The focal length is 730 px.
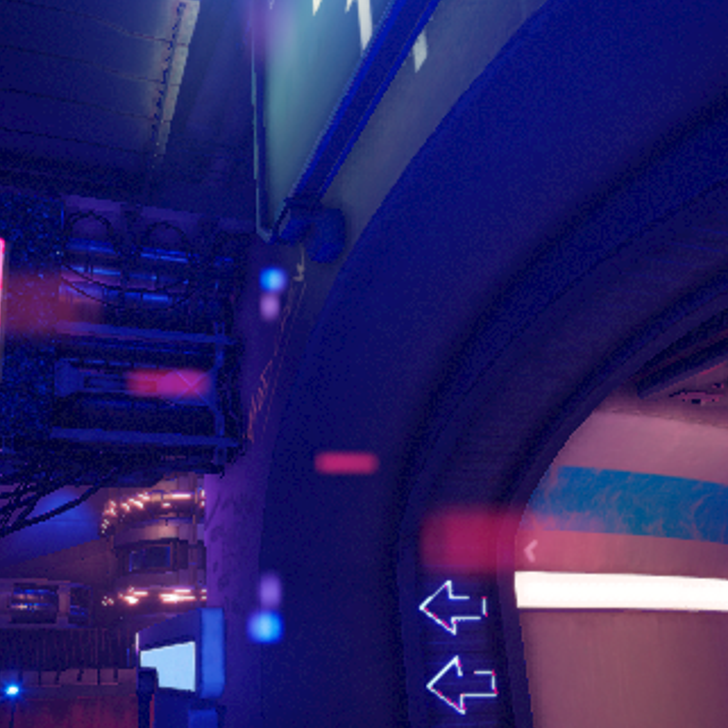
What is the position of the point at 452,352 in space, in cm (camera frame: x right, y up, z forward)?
(136, 13, 1213)

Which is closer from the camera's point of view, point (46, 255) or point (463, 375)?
point (463, 375)

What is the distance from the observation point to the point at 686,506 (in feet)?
57.1

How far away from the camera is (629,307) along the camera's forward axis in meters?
11.0

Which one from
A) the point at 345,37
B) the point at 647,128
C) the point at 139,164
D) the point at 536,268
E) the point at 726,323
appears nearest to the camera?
the point at 647,128

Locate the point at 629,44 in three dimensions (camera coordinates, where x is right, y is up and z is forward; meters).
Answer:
(2.27, 2.77, 7.05)

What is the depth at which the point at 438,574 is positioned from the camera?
13.9m

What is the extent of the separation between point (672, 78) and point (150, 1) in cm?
701

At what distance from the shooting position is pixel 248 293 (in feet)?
49.0

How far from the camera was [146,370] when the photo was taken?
14.5m

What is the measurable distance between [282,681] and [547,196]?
8.69m

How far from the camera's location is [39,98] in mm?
11827

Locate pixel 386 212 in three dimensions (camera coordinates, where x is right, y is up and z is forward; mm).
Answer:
(216, 1825, 9248)

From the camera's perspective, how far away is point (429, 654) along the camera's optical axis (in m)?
13.2

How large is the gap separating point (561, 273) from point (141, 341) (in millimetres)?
8452

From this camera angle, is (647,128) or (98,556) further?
(98,556)

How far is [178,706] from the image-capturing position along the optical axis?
300 inches

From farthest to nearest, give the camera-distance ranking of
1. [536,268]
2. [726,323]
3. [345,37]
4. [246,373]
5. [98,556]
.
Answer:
[98,556]
[246,373]
[726,323]
[536,268]
[345,37]

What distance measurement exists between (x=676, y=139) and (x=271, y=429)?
7321 mm

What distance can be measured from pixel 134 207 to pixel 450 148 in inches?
300

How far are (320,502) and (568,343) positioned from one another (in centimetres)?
494

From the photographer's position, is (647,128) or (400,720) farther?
(400,720)

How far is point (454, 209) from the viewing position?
938cm
